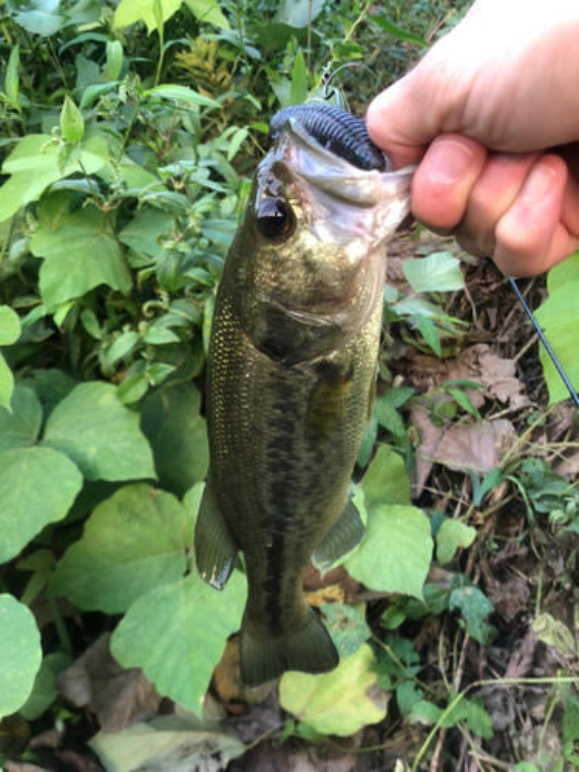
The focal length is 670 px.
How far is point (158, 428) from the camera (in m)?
0.471
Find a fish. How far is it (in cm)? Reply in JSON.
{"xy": [292, 388], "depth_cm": 28.1}
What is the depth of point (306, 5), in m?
0.609
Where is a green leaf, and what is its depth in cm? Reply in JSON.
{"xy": [181, 635], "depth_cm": 39.4}
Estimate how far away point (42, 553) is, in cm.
46.8
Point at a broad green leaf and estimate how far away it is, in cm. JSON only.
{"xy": [124, 551], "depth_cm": 43.7}
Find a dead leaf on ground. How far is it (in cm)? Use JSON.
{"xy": [108, 687], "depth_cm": 46.0}
